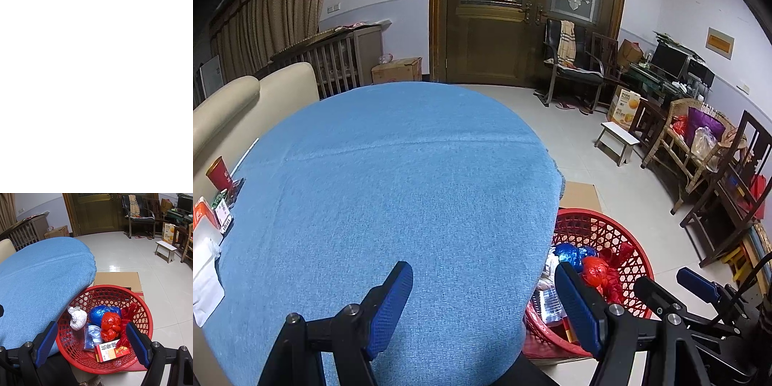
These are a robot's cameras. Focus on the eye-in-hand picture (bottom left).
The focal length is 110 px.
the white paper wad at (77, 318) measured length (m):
0.06
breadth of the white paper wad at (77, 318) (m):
0.04
